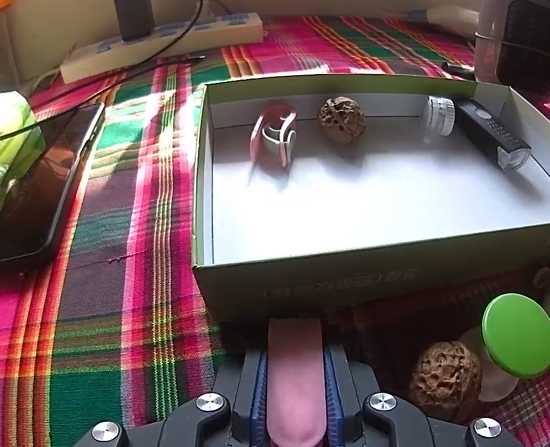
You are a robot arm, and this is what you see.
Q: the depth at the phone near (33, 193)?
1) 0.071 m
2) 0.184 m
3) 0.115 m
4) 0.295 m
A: 2
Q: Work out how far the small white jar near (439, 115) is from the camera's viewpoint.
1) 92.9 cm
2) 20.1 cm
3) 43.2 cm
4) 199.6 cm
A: 2
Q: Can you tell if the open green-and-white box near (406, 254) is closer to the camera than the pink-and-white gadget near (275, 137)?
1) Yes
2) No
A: 1
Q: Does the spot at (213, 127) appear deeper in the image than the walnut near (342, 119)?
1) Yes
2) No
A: 1
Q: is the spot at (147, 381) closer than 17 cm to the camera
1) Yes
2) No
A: 1
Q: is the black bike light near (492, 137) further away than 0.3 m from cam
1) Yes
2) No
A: 2
